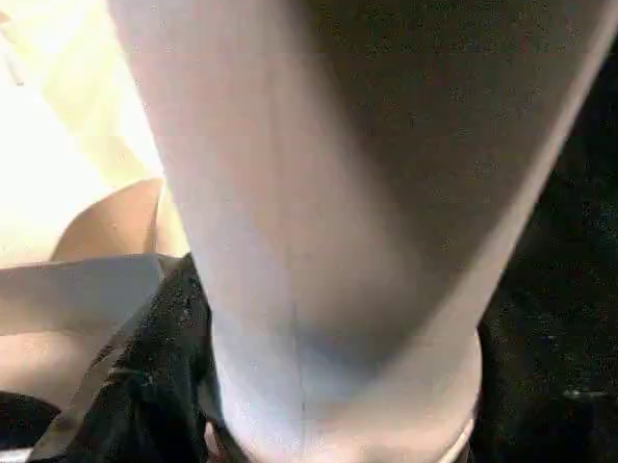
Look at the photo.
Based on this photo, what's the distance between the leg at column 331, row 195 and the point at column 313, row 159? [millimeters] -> 5 mm
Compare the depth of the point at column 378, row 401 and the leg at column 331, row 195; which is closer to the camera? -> The leg at column 331, row 195
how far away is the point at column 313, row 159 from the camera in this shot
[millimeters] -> 45 mm
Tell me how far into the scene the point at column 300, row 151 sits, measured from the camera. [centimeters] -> 4.4 cm
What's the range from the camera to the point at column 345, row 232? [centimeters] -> 4.9 cm
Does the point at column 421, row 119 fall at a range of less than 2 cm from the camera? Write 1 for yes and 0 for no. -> 0
